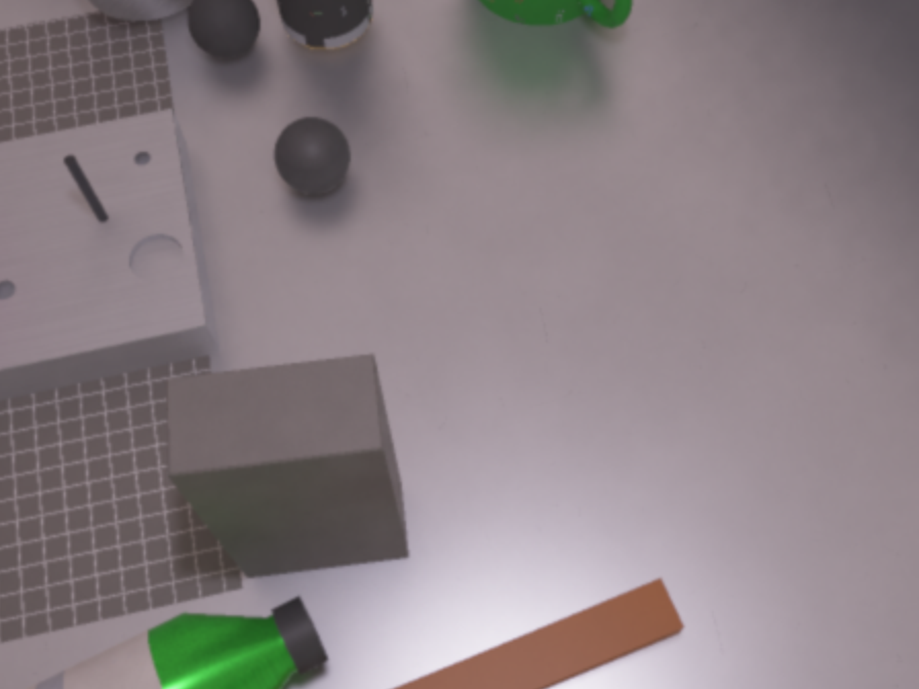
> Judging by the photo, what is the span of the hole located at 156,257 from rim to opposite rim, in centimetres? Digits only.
3
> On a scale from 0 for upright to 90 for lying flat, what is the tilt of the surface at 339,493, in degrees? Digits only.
0
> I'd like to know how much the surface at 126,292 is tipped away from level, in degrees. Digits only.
0
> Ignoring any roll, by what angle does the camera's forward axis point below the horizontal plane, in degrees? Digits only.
65
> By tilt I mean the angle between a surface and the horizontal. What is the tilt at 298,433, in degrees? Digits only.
0
